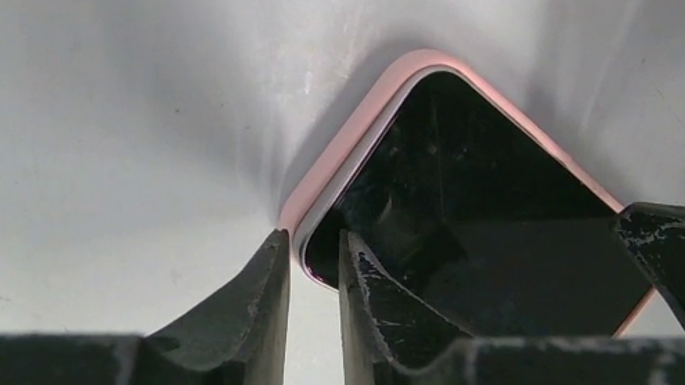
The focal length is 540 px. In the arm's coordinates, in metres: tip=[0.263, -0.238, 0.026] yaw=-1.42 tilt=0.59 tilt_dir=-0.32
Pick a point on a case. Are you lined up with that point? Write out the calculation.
Case: pixel (343, 144)
Where the gripper would land: (303, 232)
Offset right in the picture ~ 0.015 m
Offset up in the picture ~ 0.023 m
Picture right, in the arm's axes = (cos(yaw), sin(yaw)) = (cos(-1.42), sin(-1.42)) = (0.150, -0.989)
Picture up, in the arm's axes = (-sin(yaw), cos(yaw)) = (0.989, 0.150)
Move = offset right * picture right + offset up * picture up = 0.015 * (0.150, -0.989) + 0.023 * (0.989, 0.150) = (0.025, -0.011) m
Target = tip + move = (0.263, -0.238) + (0.025, -0.011) = (0.288, -0.249) m
Length of the move = sqrt(0.025**2 + (-0.011)**2) = 0.027 m
Lined up (within 0.02 m)? 0.027 >= 0.02, so no
